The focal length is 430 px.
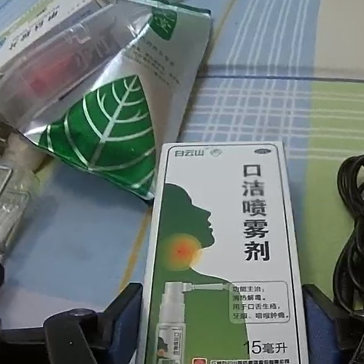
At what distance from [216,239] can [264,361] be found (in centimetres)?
4.4

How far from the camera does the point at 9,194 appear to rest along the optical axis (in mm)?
217

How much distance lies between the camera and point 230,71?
0.944 feet

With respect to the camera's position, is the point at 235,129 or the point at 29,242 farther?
the point at 235,129

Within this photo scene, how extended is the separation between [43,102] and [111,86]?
37mm

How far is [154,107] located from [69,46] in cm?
5.8

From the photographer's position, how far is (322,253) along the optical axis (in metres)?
0.184

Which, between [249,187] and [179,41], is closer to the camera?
[249,187]

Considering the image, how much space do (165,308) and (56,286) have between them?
90mm

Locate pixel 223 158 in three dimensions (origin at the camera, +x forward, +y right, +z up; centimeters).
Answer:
(16.6, 1.6, 0.9)

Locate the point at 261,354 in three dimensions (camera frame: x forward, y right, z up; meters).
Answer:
(0.112, 0.021, -0.047)

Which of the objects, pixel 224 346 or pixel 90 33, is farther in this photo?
pixel 90 33

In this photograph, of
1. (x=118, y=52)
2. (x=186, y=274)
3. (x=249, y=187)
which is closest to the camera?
(x=186, y=274)

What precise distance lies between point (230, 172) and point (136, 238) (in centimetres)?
7.0

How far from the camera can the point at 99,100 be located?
228mm

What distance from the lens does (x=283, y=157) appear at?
6.39 inches

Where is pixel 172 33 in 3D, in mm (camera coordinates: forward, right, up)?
(272, -7, 95)

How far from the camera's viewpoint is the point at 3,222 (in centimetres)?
21.1

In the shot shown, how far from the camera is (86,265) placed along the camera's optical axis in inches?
7.98

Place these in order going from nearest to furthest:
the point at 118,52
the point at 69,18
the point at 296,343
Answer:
the point at 296,343 < the point at 118,52 < the point at 69,18

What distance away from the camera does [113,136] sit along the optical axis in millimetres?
225

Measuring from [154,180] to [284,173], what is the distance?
83mm

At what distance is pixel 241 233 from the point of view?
0.462 ft
